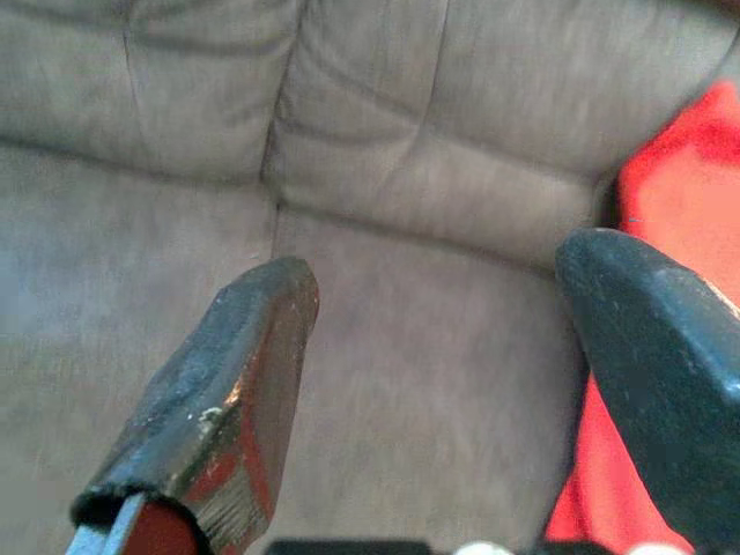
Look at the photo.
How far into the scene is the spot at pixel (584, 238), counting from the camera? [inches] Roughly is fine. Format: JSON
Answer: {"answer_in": 4}
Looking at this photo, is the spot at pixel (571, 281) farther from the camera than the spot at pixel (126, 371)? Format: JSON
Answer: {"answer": false}
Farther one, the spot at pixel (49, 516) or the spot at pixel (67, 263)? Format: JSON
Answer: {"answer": "spot at pixel (67, 263)"}
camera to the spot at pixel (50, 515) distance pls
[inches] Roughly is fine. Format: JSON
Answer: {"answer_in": 11}
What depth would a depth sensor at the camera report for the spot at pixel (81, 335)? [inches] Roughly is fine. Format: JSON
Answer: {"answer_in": 13}
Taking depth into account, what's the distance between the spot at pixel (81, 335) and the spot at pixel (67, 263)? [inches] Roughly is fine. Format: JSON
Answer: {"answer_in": 3}
